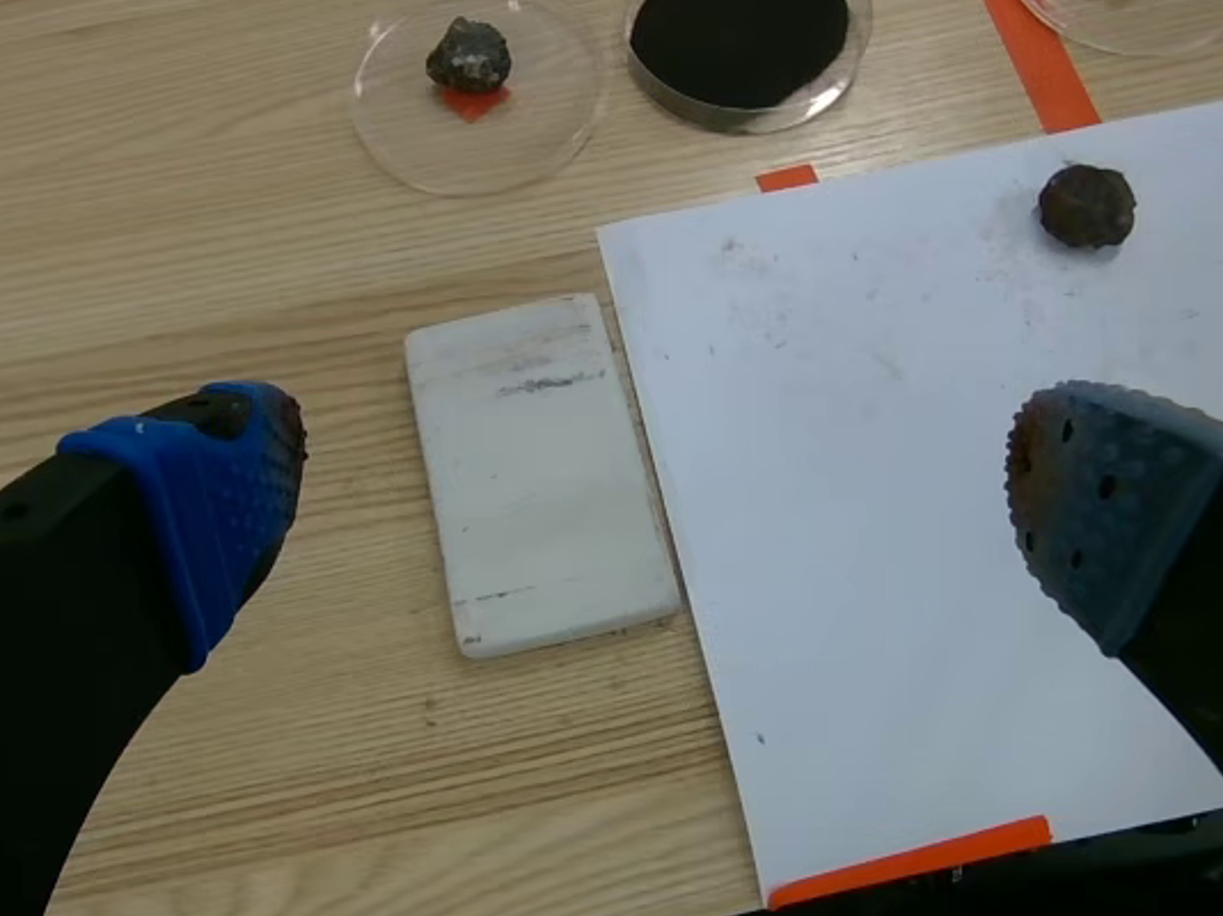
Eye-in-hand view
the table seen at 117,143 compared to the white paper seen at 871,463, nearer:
The white paper
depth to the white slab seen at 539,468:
26 cm
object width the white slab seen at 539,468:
6 cm
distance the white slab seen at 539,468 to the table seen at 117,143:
20 cm
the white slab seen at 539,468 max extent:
10 cm
